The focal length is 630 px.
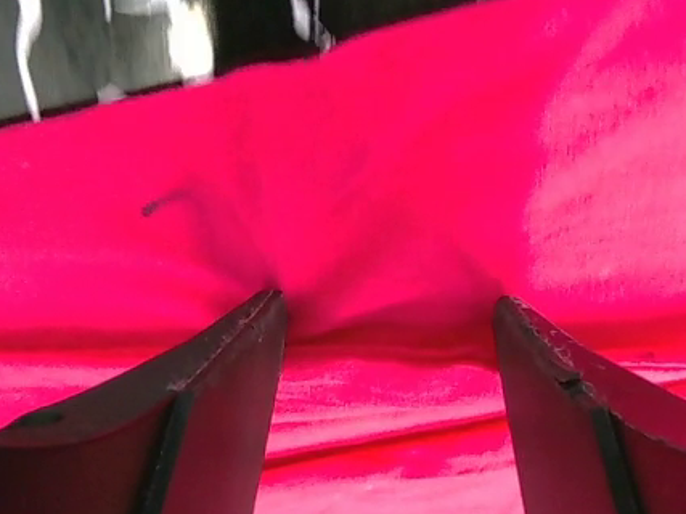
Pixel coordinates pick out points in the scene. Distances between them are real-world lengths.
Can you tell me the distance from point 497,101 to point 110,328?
107 millimetres

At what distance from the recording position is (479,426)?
0.17 metres

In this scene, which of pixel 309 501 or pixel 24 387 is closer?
pixel 24 387

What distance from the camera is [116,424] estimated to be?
7.4cm

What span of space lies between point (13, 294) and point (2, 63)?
5.6 centimetres

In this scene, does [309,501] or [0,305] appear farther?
[309,501]

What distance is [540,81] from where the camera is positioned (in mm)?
123

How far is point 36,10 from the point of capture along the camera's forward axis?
0.398ft

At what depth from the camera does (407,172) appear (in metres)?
0.13

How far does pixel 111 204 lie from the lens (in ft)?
0.47

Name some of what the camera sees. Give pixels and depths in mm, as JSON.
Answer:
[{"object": "crimson-red t-shirt", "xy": [651, 163], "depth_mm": 130}]

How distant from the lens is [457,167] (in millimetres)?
133

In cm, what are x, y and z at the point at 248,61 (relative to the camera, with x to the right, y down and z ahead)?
(-1.9, -3.9, 12.5)

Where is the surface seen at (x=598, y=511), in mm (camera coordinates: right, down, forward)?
(32, 31, 76)

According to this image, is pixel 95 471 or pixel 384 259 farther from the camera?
pixel 384 259

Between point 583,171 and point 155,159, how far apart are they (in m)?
0.09

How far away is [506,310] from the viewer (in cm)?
13.7

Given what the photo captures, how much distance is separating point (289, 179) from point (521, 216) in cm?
5.2
